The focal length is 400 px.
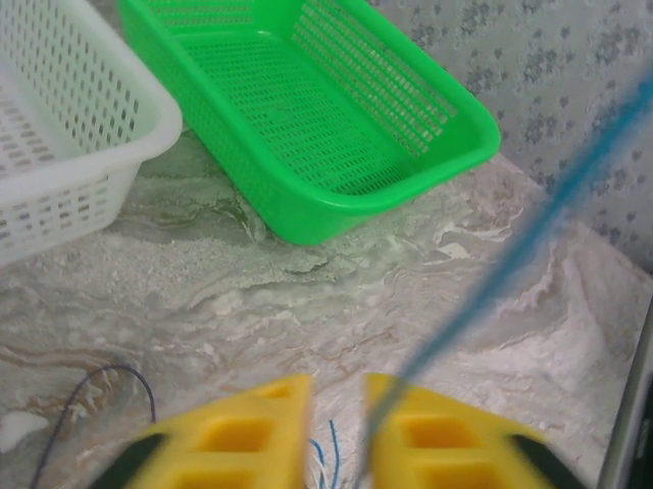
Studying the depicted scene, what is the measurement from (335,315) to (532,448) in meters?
0.257

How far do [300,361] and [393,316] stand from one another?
9.2cm

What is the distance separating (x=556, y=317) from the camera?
40.0cm

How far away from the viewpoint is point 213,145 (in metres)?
0.338

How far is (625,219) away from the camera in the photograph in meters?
0.556

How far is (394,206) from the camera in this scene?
27.1 centimetres

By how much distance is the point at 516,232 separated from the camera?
461 millimetres

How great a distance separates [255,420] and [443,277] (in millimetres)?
329

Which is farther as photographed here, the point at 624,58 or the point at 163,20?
the point at 624,58

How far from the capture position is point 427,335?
1.092 ft

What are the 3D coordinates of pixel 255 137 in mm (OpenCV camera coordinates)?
(-49, -69, 256)

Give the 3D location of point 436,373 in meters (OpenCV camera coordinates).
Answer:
(0.082, 0.101, 0.314)

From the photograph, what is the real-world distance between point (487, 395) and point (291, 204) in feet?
0.712

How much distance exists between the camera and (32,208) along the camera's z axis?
0.204 meters

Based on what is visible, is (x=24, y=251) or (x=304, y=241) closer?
(x=24, y=251)

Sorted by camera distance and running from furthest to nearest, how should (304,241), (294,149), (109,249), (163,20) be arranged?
(163,20) → (294,149) → (304,241) → (109,249)

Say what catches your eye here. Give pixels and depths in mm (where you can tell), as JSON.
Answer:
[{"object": "green basket", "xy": [408, 194], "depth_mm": 277}, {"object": "taut blue cable", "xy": [532, 233]}]

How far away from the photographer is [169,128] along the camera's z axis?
0.226 meters
